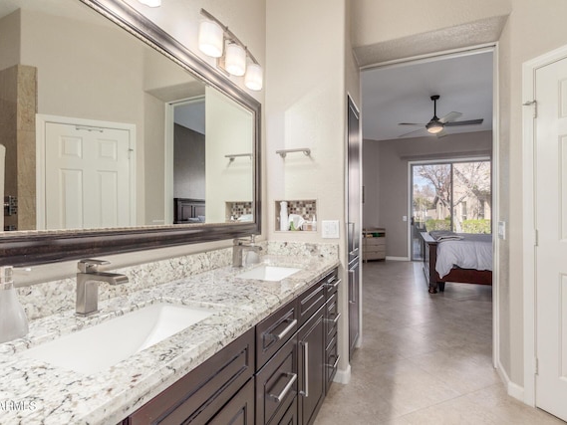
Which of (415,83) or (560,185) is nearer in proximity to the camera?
(560,185)

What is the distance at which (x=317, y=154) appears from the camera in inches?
90.8

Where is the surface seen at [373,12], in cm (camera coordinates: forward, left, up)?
(250, -71, 159)

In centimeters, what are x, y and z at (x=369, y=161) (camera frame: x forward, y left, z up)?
(756, -206, 122)

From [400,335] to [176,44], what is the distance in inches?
118

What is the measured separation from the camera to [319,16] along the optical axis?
2.31m

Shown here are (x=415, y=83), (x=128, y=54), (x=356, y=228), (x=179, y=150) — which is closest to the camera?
(x=128, y=54)

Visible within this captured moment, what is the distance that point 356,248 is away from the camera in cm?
272

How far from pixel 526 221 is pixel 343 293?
1.24 meters

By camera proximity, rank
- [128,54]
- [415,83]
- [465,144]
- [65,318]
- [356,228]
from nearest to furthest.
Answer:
[65,318], [128,54], [356,228], [415,83], [465,144]

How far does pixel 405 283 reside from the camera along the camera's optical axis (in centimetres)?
519

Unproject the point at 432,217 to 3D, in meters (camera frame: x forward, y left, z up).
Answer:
(7.19, -3.42, -0.11)

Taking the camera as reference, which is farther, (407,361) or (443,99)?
(443,99)

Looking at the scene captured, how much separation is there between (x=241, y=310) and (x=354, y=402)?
1427 mm

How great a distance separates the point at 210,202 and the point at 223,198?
14 cm

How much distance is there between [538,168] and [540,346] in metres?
1.08

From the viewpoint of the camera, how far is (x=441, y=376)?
2299 mm

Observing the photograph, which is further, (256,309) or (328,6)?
(328,6)

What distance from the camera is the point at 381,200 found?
761 cm

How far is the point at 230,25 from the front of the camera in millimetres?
2007

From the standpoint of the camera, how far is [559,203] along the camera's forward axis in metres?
1.81

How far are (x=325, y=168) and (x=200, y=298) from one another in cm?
140

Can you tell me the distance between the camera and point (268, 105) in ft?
8.11
